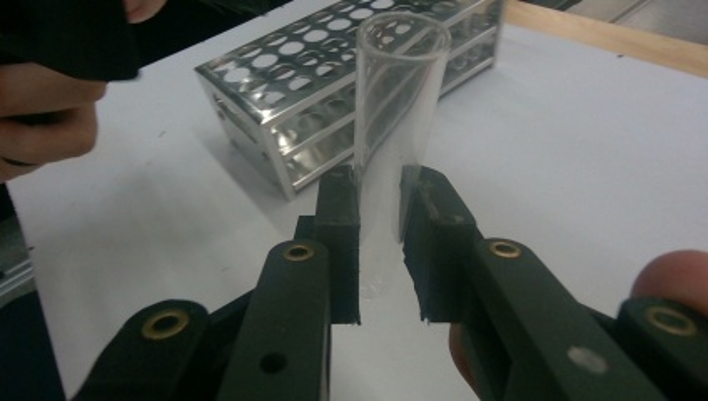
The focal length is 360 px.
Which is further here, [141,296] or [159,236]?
[159,236]

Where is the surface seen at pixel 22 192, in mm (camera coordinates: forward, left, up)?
(314, 288, 6)

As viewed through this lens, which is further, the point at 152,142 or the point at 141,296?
the point at 152,142

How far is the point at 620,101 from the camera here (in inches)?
11.76

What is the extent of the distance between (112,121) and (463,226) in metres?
0.407

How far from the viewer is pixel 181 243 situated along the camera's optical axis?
0.258 meters

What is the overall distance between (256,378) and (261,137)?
0.654ft

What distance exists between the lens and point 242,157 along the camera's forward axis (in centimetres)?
30.8

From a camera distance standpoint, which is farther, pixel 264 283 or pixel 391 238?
pixel 391 238

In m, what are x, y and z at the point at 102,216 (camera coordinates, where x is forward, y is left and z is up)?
(0.285, 0.198, -0.013)

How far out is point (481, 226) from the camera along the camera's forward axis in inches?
9.32

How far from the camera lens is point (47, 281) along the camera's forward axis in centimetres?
25.0

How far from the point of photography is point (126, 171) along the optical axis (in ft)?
1.036

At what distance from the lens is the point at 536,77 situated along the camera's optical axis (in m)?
0.331

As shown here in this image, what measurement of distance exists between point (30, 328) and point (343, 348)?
23.7 centimetres

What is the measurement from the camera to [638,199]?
23.5cm

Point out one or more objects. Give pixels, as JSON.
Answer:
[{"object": "test tube", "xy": [393, 126]}]

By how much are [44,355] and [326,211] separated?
277 mm
